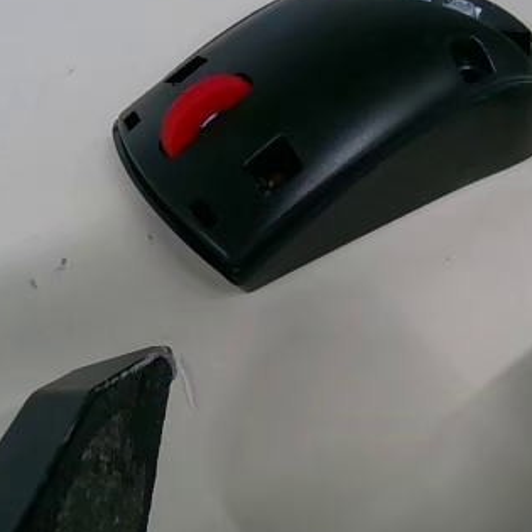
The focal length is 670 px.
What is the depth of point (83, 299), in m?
0.134
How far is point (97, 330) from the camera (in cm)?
13.0
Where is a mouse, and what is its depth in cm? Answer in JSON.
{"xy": [370, 95], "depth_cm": 12.8}
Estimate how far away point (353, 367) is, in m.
0.124
